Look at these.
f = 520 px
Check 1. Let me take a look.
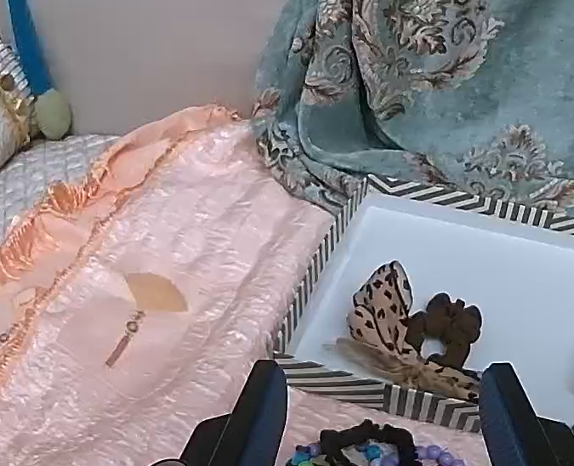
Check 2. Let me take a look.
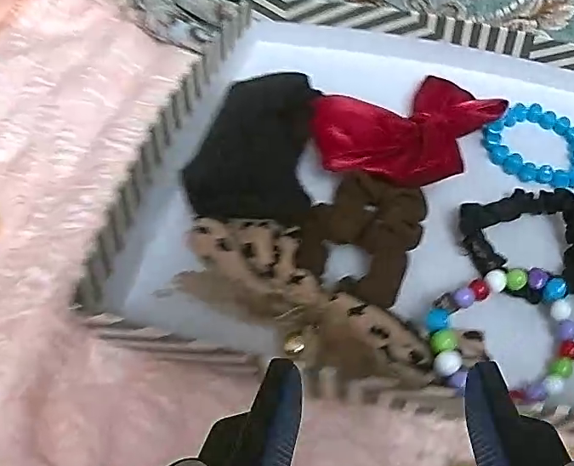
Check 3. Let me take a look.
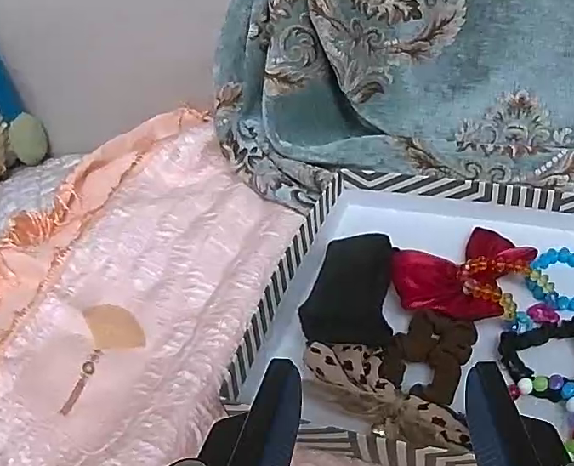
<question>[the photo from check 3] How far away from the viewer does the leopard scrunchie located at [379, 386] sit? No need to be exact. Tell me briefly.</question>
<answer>278 millimeters.</answer>
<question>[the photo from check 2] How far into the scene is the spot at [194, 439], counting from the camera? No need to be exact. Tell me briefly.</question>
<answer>Estimated at 192 millimeters.</answer>
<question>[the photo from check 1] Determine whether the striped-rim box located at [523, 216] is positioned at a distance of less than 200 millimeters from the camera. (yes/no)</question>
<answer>no</answer>
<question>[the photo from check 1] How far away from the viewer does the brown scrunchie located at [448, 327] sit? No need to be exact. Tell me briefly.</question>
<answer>Maybe 364 millimeters.</answer>
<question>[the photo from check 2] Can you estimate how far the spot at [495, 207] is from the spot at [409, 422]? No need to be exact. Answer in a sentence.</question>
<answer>They're about 109 millimeters apart.</answer>
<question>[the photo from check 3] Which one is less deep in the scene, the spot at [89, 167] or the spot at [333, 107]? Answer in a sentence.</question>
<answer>That would be the spot at [333, 107].</answer>
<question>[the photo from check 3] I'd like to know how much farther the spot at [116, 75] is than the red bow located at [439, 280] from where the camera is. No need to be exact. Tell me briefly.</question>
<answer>305 millimeters farther.</answer>
